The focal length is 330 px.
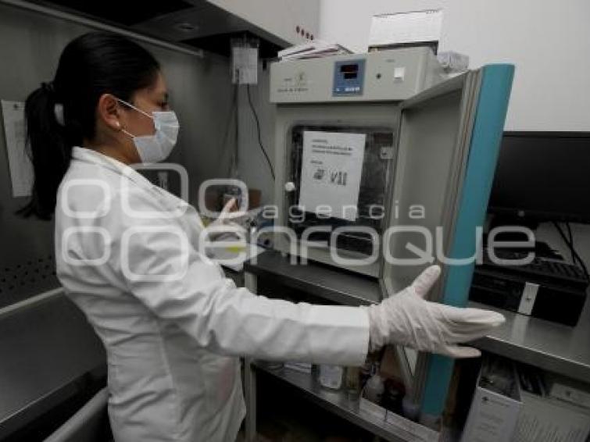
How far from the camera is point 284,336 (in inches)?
24.2

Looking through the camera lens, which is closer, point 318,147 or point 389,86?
point 389,86

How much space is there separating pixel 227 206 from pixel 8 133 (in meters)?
0.73

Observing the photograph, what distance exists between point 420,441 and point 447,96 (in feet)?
3.23

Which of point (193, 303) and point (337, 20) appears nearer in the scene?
point (193, 303)

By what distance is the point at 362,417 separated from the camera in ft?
3.66

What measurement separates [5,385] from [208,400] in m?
0.48

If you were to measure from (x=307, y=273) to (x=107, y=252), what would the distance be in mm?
666

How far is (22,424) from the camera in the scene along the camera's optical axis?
70 cm

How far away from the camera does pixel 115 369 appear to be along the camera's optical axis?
0.73 meters

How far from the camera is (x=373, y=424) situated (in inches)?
42.9

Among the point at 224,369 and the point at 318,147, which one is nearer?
the point at 224,369

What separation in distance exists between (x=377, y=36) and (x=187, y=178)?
1075 mm

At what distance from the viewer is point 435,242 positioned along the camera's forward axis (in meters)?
0.63

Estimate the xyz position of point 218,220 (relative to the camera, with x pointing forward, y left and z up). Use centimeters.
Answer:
(128, 30, 0)

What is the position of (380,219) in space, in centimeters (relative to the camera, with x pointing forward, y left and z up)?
(106, -27, 0)

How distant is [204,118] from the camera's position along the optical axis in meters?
1.67

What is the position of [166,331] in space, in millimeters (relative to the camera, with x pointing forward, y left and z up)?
(702, 281, -240)

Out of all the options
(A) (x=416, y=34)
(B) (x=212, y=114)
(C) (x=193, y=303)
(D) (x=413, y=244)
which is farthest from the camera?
(B) (x=212, y=114)

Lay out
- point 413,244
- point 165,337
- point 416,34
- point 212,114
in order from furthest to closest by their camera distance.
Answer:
point 212,114
point 416,34
point 413,244
point 165,337

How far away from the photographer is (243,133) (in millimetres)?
1798

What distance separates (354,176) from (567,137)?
0.62 m

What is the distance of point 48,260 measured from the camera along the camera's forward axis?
113 cm
